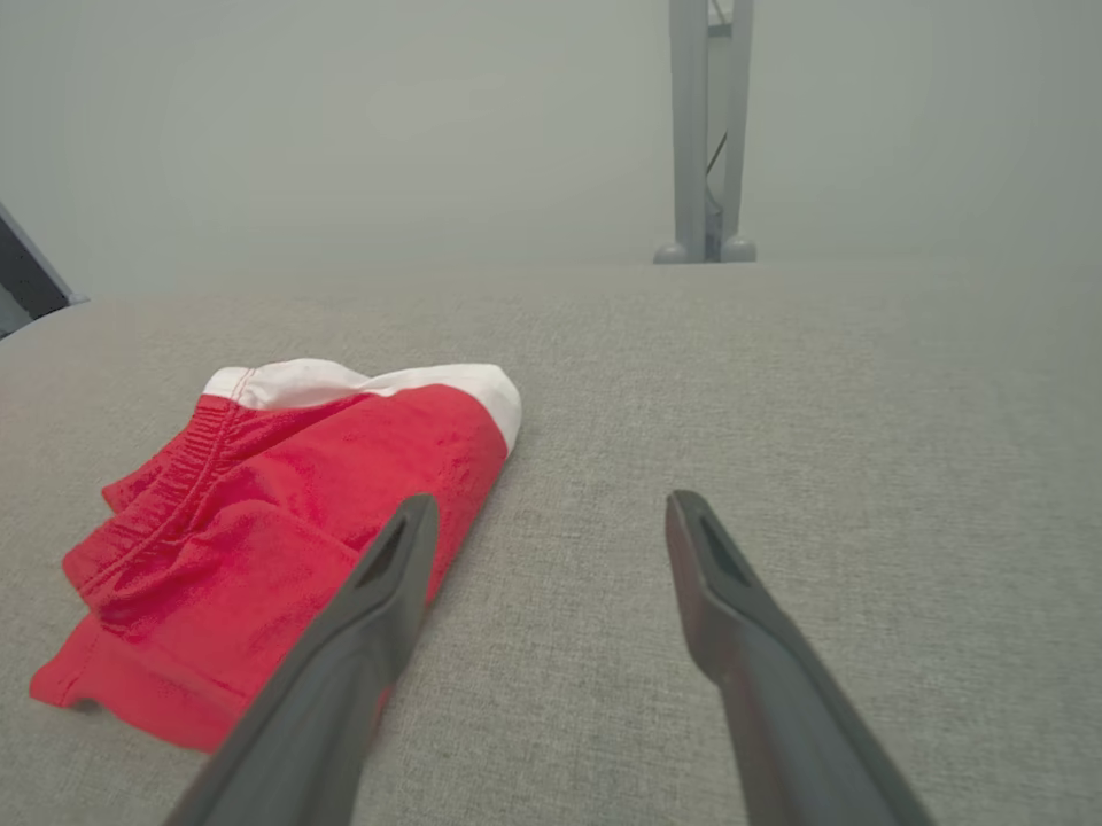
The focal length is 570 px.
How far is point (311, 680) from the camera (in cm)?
6.7
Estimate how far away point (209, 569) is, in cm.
21.3
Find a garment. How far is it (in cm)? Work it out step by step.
Pixel: (254, 508)
Endpoints: (110, 709), (437, 367)
Size in the image = √((437 - 110)² + (709 - 367)²) = 473 px
Physical size ≈ 17.6 cm
Distance = focal length × physical size / size in the image = 570 × 17.6 / 473 = 21.2 cm
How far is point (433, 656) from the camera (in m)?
0.207
